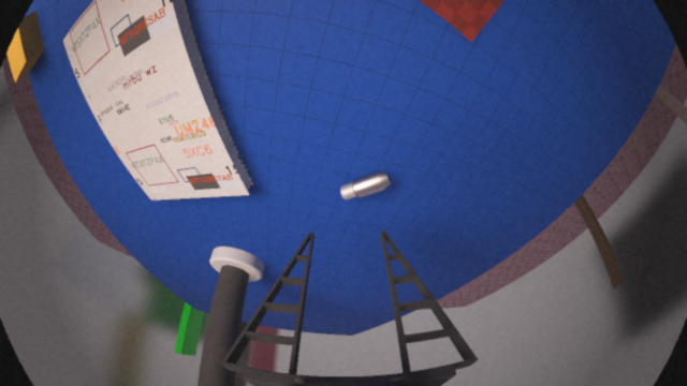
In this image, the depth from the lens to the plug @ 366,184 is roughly 18.2 cm.
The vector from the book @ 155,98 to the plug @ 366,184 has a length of 18.2 cm.
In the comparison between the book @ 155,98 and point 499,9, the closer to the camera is point 499,9.
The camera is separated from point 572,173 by 17.8 cm.
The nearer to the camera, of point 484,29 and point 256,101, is point 484,29.
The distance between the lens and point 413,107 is 14.5 cm.
